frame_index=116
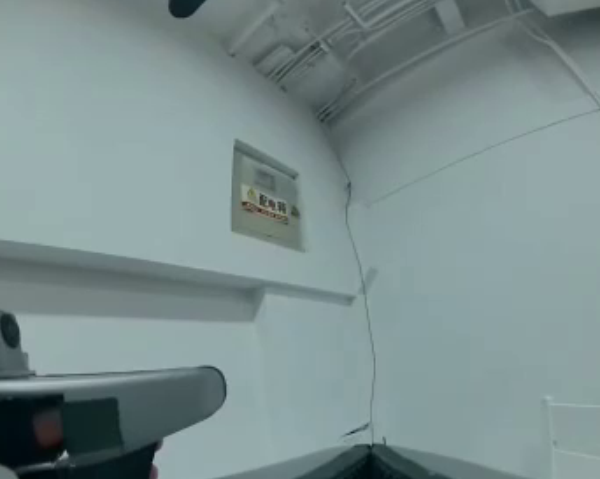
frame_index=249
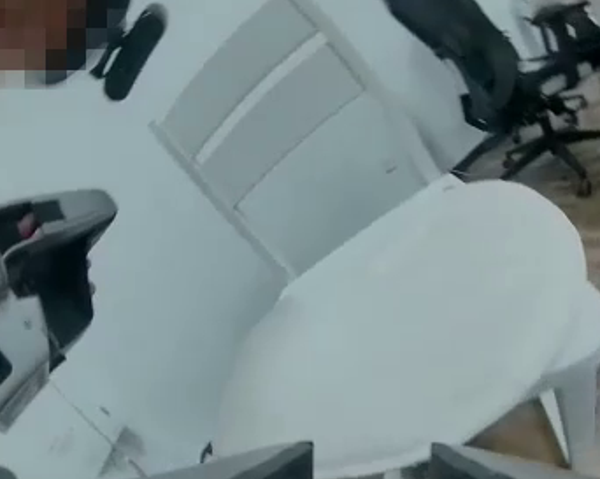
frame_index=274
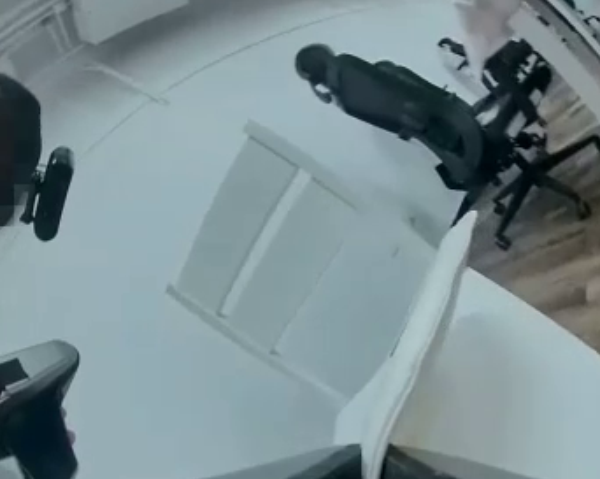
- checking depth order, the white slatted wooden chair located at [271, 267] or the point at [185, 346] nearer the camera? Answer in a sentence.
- Of the white slatted wooden chair located at [271, 267] and the point at [185, 346], the one in front from the camera's view is the white slatted wooden chair located at [271, 267].
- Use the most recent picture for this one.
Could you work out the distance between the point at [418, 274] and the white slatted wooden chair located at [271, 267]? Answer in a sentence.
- The real-world distance between the point at [418, 274] and the white slatted wooden chair located at [271, 267] is approximately 3.9 feet.
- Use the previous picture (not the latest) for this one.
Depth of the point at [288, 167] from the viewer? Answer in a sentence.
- The photo places the point at [288, 167] at a depth of 4.1 feet.
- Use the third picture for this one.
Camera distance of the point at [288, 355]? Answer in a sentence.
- The point at [288, 355] is at a depth of 3.6 feet.
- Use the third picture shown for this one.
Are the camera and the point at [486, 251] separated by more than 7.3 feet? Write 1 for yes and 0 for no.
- 0
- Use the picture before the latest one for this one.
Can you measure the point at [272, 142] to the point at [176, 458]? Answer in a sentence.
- The 3D distance between the point at [272, 142] and the point at [176, 458] comes to 4.6 feet.
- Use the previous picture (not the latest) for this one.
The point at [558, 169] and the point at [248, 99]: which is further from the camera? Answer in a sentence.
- When the point at [558, 169] and the point at [248, 99] are compared by camera distance, the farther is the point at [248, 99].
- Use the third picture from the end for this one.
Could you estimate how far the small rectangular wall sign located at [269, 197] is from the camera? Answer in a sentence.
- The small rectangular wall sign located at [269, 197] lies at roughly 4.6 feet from the camera.
